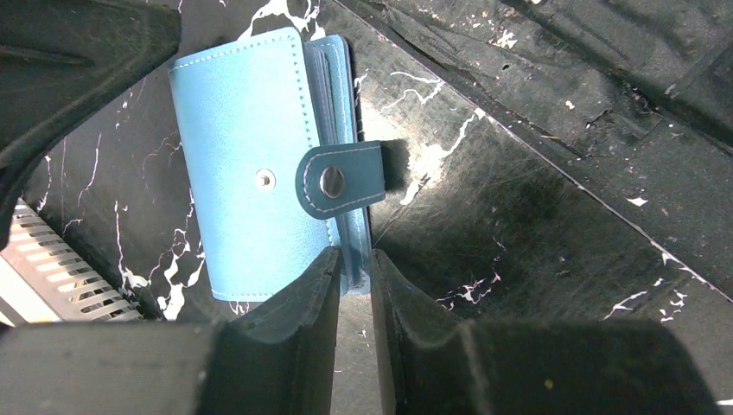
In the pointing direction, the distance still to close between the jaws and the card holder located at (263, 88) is 1.6 inches.
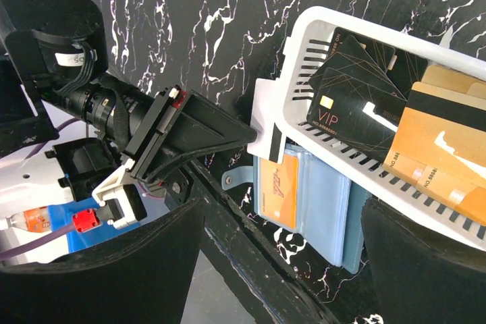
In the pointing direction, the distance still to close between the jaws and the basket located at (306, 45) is 5.9 inches.
